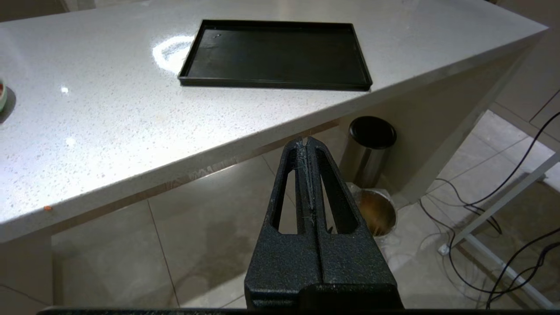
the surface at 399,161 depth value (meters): 1.352
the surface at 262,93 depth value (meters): 0.517
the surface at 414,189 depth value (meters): 1.332
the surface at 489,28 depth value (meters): 0.746
